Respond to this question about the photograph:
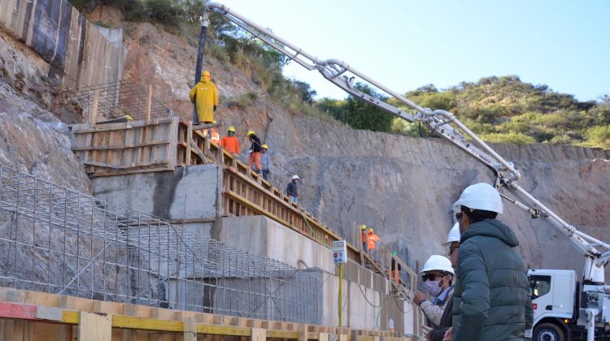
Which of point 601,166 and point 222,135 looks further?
point 601,166

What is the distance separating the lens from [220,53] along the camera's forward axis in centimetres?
3638

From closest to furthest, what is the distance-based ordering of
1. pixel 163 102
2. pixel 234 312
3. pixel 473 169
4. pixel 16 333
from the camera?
1. pixel 16 333
2. pixel 234 312
3. pixel 163 102
4. pixel 473 169

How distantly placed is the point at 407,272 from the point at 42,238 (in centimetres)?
2022

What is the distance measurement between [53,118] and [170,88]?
42.6 ft

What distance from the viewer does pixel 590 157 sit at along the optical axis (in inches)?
1569

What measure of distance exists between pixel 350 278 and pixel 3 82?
1091 cm

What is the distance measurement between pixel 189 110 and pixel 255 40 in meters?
14.4

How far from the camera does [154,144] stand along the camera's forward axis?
53.2ft

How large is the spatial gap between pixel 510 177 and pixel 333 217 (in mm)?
10691

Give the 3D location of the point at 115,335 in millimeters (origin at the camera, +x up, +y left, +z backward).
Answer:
(-1357, 1551, -5934)

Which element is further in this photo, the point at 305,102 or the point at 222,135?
the point at 305,102

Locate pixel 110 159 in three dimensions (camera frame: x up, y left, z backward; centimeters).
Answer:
(25, 451, -1677)

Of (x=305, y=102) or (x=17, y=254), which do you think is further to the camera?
(x=305, y=102)

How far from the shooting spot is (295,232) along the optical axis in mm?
16438

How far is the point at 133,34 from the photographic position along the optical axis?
3206cm

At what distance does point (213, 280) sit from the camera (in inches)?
548

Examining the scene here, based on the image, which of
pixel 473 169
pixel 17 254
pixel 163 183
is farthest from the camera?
pixel 473 169

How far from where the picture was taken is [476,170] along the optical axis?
3744 centimetres

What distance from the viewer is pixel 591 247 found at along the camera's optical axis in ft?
80.7

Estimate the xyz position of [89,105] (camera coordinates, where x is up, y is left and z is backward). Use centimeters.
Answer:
(215, 708, -2372)

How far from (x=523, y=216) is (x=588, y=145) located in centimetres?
1665

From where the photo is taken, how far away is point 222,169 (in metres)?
15.6
